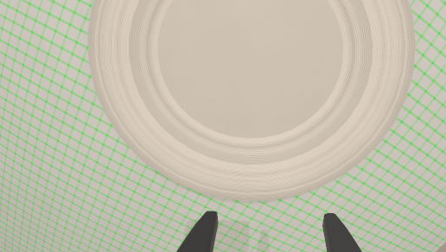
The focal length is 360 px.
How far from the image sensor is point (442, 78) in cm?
27.1

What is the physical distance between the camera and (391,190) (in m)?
0.326

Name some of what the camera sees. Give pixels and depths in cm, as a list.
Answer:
- plate (252, 58): 28.1 cm

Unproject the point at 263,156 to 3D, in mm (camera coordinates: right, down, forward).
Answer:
(35, 27, 314)

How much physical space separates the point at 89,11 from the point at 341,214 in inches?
12.03

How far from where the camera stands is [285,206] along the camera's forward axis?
34.7 cm

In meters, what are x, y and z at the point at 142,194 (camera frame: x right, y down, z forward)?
(-0.082, 0.069, 0.359)

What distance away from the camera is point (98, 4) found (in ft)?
0.839

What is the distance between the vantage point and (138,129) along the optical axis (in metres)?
0.305

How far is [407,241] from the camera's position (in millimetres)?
354

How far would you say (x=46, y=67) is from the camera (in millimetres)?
308

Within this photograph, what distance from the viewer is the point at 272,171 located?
313 millimetres
